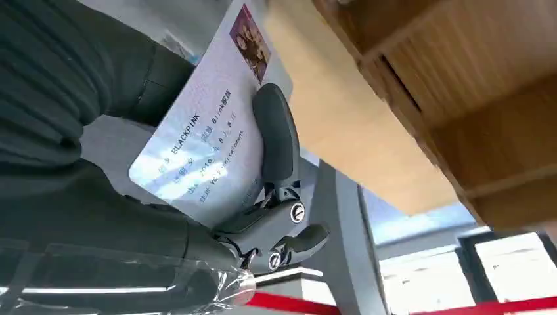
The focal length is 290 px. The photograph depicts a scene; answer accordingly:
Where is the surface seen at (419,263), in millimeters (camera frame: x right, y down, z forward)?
(1601, 1188, 3218)

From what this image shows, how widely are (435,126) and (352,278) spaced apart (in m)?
1.018

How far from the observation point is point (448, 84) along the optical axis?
17.1 cm

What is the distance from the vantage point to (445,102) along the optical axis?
0.178 metres

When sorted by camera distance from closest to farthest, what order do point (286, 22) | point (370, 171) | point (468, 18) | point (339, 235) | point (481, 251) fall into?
point (468, 18), point (286, 22), point (370, 171), point (339, 235), point (481, 251)

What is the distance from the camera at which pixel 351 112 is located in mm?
277

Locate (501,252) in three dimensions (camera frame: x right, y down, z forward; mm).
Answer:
(2228, 931, 2816)

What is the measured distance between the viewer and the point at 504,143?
0.513ft

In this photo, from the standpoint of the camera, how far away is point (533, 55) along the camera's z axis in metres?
0.152

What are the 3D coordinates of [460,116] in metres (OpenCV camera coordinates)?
(0.116, -0.028, 0.180)

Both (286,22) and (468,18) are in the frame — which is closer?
(468,18)

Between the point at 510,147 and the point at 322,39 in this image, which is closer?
the point at 510,147

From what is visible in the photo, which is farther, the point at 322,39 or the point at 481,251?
the point at 481,251

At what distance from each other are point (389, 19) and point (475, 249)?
3.572 metres

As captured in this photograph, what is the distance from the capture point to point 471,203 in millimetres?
164

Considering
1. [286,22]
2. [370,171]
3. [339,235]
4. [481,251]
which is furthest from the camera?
[481,251]

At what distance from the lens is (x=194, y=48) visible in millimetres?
178

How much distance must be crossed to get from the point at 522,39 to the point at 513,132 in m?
0.049

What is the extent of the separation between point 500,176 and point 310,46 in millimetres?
147

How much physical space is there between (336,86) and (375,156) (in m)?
0.134

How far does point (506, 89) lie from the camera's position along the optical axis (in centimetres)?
16.6

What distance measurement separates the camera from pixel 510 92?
16.6cm

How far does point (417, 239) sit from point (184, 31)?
343.7cm
